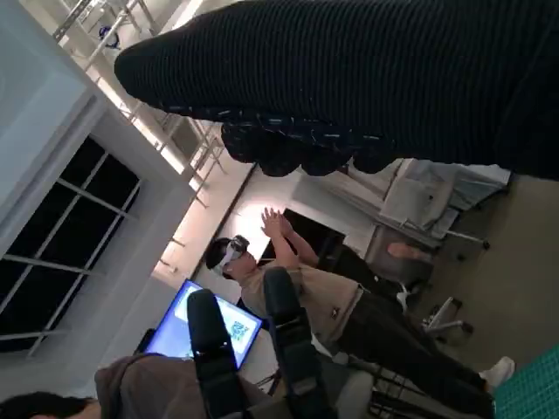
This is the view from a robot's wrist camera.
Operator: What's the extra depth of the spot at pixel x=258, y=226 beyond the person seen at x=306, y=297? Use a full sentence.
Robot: Subtracting the depth of the person seen at x=306, y=297 from that of the spot at pixel x=258, y=226 gives 2.94 m.
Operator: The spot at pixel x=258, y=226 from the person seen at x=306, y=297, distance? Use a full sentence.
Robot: The real-world distance between the spot at pixel x=258, y=226 and the person seen at x=306, y=297 is approximately 2.98 m.
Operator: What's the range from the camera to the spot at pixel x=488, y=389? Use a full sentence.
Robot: Judging by eye, the spot at pixel x=488, y=389 is 1.66 m from the camera.
